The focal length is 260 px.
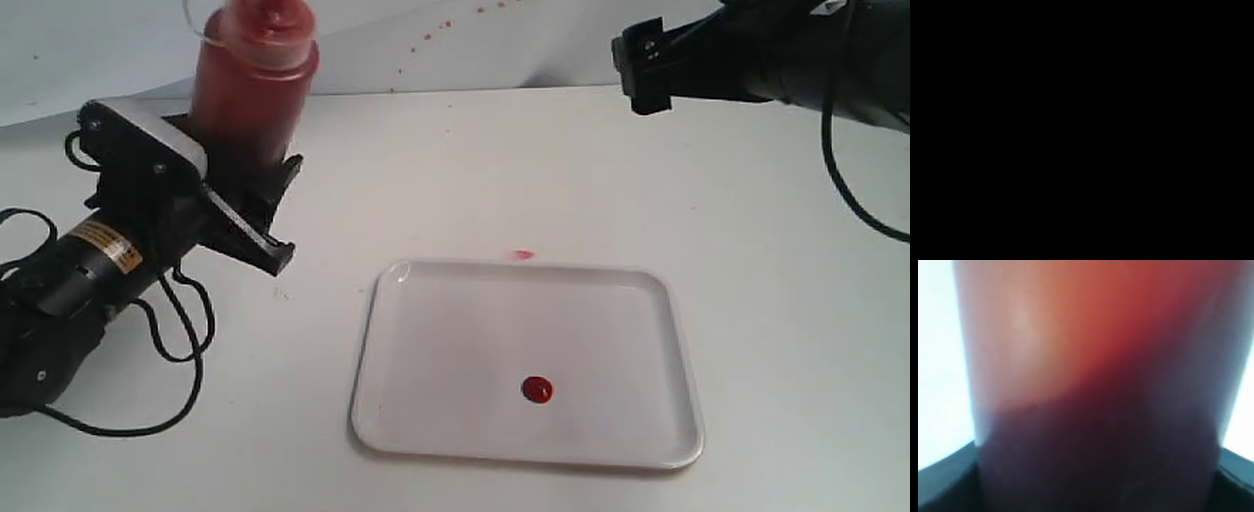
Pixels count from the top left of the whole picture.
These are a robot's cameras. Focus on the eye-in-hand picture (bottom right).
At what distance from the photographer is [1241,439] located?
0.275m

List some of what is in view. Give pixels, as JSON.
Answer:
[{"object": "bottle", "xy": [1096, 365]}]

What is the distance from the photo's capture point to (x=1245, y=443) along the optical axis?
0.271m

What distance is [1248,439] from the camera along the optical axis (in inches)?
10.71

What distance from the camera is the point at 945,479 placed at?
2.58 inches

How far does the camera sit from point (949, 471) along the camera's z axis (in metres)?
0.069

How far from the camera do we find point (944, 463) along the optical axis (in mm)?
73
